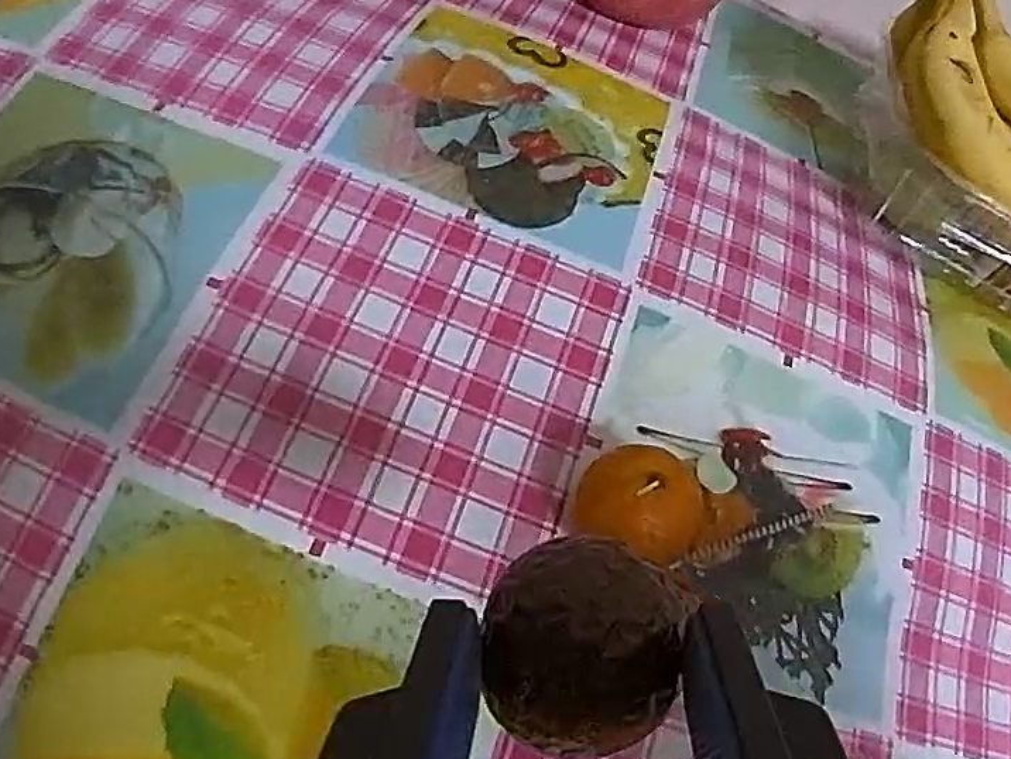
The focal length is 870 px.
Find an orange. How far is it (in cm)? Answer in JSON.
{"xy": [638, 495], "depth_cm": 22.8}
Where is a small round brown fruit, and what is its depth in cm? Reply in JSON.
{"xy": [583, 628], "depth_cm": 12.1}
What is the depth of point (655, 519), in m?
0.229
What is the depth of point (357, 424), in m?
0.243
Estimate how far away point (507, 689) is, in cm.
12.0
